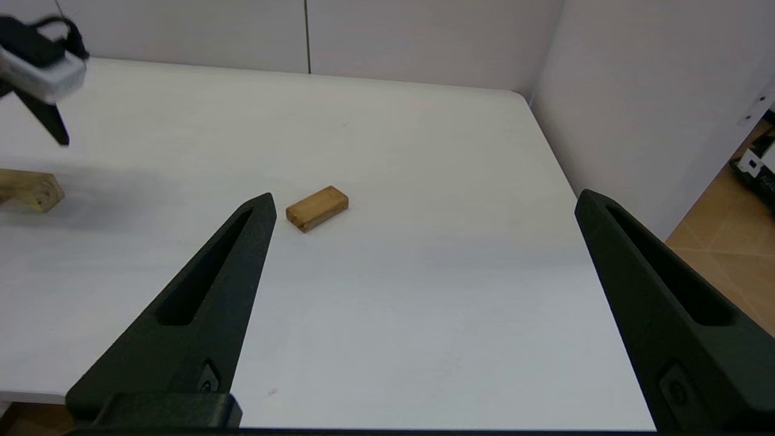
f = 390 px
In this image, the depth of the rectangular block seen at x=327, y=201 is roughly 40.1 cm.
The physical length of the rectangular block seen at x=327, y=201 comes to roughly 6.2 cm.
